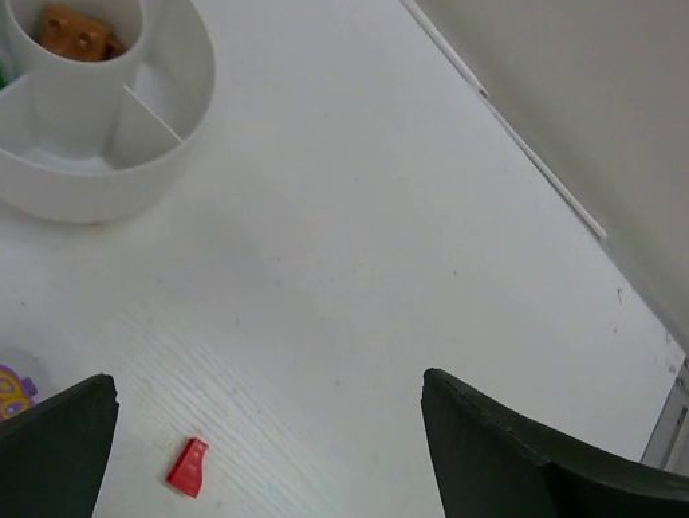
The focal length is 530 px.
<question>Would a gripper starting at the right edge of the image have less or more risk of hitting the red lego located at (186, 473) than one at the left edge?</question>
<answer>Less.</answer>
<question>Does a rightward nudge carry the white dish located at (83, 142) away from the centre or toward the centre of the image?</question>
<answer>Toward the centre.</answer>
